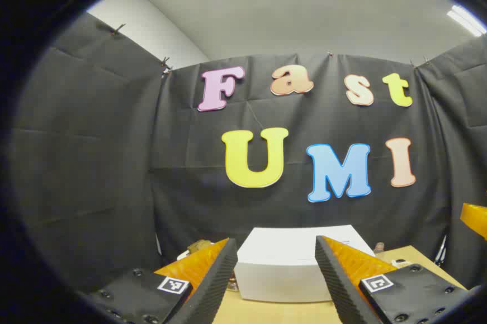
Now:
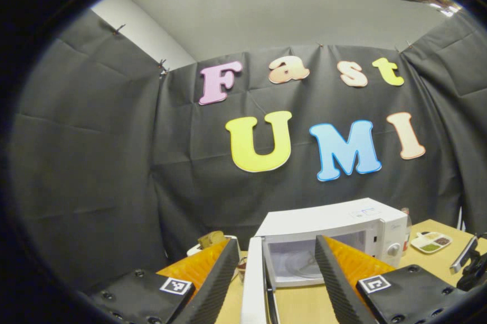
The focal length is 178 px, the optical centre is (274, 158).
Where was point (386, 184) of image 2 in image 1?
[371, 210]
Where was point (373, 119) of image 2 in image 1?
[372, 142]
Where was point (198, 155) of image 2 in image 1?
[193, 163]
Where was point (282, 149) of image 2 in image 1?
[275, 168]
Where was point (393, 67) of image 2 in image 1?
[404, 85]
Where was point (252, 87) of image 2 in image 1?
[252, 97]
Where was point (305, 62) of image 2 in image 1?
[311, 73]
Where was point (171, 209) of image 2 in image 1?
[166, 212]
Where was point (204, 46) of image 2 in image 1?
[213, 43]
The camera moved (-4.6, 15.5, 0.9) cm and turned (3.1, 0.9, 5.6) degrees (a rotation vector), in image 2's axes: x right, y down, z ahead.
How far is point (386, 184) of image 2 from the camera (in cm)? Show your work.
In image 1: (371, 210)
Lens distortion: too large to triangulate
Estimated depth ~ 84.5 cm
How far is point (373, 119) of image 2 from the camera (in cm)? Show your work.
In image 1: (372, 142)
Lens distortion: too large to triangulate
Estimated depth ~ 94.0 cm
